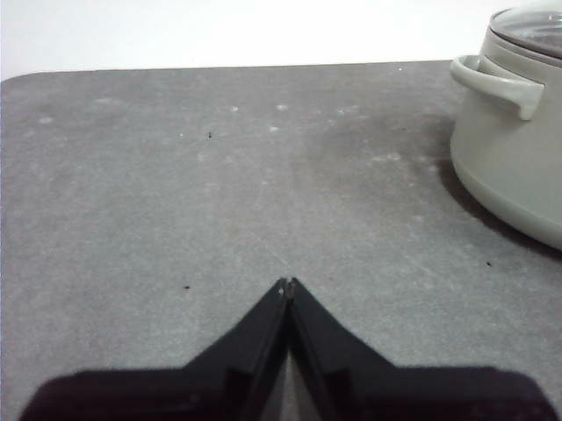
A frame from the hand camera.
Can you tell how far the spot at pixel (526, 360) is from the camera, in centimeters? Roughly is fine. Reply in plain English.
It's 23 cm away.

Can you tell how far the spot at pixel (389, 98) is from the camera, in centimeters? Roughly is fine. Reply in plain English.
It's 58 cm away.

Can you tell how far the spot at pixel (185, 303) is from the camera, in centimeters? Roughly is fine. Reply in plain English.
It's 27 cm away.

Can you tell how far the spot at pixel (161, 27) is from the camera, in centimeters? Roughly is fine. Reply in plain English.
It's 67 cm away.

Can you tell how far the spot at pixel (102, 235) is from the camera, in centimeters? Roughly is fine. Reply in plain English.
It's 32 cm away.

